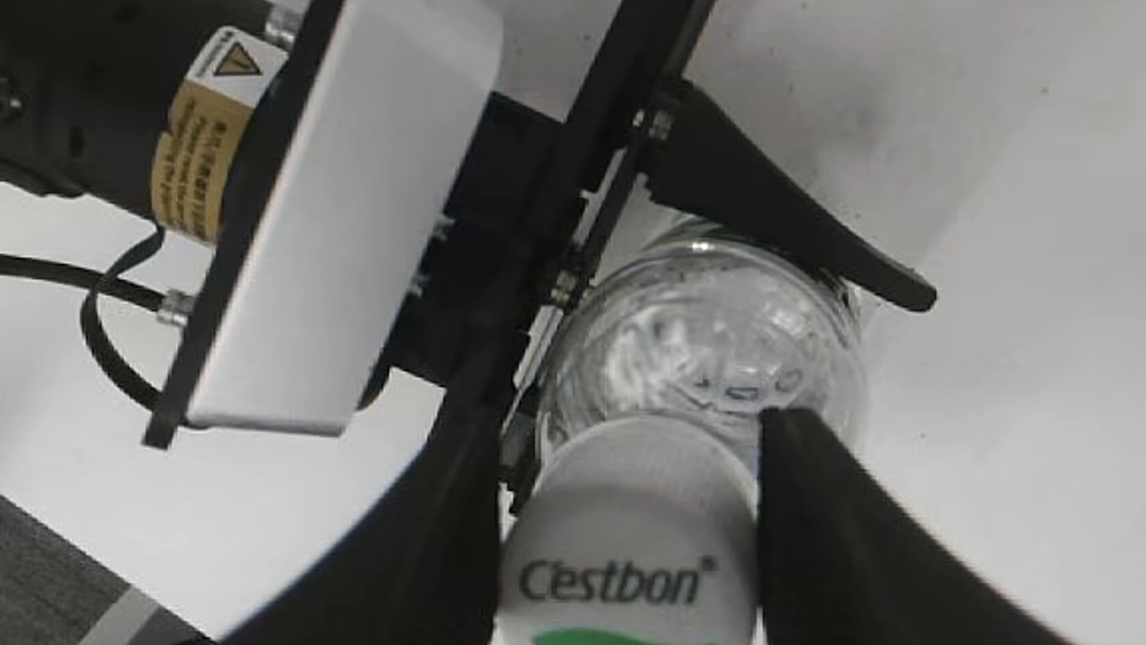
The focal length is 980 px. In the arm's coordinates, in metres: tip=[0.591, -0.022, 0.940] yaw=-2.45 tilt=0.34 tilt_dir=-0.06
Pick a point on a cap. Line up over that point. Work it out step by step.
Cap: at (621, 606)
Spot straight below the gripper: (634, 484)
Error right in the image ≈ 0.002 m
Error up in the image ≈ -0.009 m
Image right, in the arm's axes = (cos(yaw), sin(yaw)) = (cos(-2.45), sin(-2.45)) = (-0.770, -0.638)
Image up, in the arm's axes = (-sin(yaw), cos(yaw)) = (0.638, -0.770)
Move = error right × image right + error up × image up = 0.002 × (-0.770, -0.638) + (-0.009) × (0.638, -0.770) = (-0.007, 0.006) m
New position = tip + move = (0.591, -0.022) + (-0.007, 0.006) = (0.584, -0.016) m
Distance to move = √((-0.007)² + 0.006²) = 0.009 m
Lined up before the move (within 0.02 m)? 0.009 < 0.02, so yes
